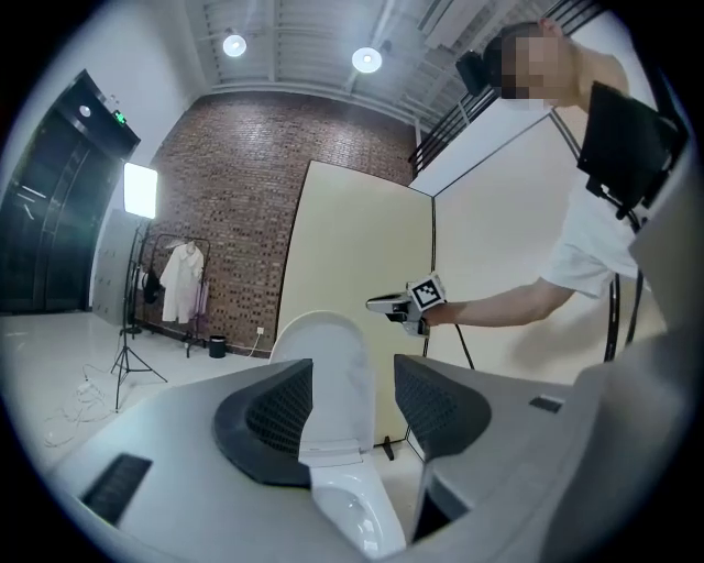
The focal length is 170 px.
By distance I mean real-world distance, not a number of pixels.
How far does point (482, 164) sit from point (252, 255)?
2.551 meters

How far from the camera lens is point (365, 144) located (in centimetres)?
268.4

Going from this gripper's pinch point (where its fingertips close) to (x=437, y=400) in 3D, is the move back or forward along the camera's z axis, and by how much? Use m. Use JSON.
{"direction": "back", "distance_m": 0.051}

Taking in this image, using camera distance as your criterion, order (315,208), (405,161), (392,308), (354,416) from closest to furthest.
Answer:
(392,308)
(354,416)
(315,208)
(405,161)

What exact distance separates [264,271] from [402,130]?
4075 millimetres

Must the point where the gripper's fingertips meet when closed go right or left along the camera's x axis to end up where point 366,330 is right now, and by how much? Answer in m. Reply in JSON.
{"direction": "right", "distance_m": 0.059}

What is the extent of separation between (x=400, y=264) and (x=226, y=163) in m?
3.241

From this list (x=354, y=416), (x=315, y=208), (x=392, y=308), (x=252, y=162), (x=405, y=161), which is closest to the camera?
(x=392, y=308)

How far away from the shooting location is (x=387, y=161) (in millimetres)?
2757

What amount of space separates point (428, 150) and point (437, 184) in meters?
1.139

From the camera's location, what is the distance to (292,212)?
7.406 ft

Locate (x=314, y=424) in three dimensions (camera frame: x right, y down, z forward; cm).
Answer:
(-14.4, 52.2, 47.1)

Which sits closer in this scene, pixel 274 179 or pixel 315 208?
pixel 315 208

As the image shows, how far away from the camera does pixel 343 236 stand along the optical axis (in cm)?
87.1

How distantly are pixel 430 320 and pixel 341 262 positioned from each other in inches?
23.02

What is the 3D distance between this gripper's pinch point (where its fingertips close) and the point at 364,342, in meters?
0.484

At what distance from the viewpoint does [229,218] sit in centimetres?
202.5

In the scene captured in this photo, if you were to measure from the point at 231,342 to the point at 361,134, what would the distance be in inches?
167.05

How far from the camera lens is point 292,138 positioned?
2349 mm

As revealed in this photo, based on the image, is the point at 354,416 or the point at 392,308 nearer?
the point at 392,308

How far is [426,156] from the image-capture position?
240.4 cm

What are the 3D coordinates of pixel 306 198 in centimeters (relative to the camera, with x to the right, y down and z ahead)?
(-26.1, -43.8, 83.3)

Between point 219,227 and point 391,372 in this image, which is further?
point 219,227

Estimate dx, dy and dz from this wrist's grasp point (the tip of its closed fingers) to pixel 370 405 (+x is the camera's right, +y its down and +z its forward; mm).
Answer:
(49, 405, 406)

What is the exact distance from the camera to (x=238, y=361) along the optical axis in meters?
1.720

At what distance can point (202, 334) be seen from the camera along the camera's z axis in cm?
180.1

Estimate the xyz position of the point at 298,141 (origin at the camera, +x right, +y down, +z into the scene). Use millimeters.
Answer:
(-991, -2452, 2372)
